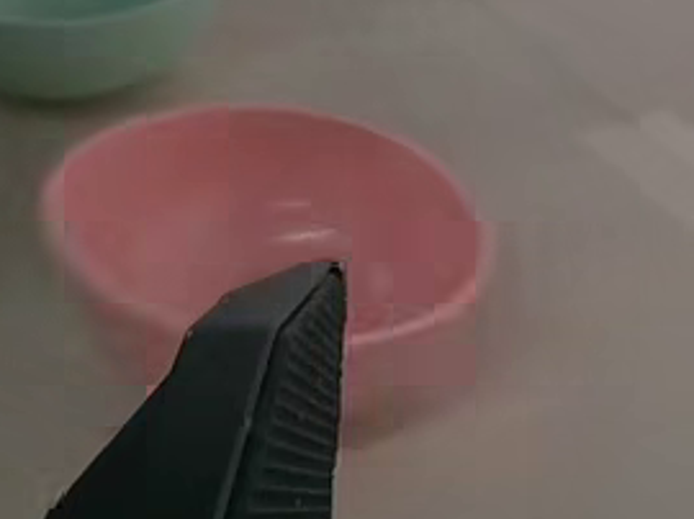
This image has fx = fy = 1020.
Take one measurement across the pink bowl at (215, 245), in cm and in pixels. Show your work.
True size ≈ 12.5 cm
Endpoints: (43, 204), (475, 308)
Size in pixels = √((475 - 43)² + (308 - 204)²) = 444 px
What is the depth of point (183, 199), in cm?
33.0
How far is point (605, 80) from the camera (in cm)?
48.8
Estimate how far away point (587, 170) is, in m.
0.42
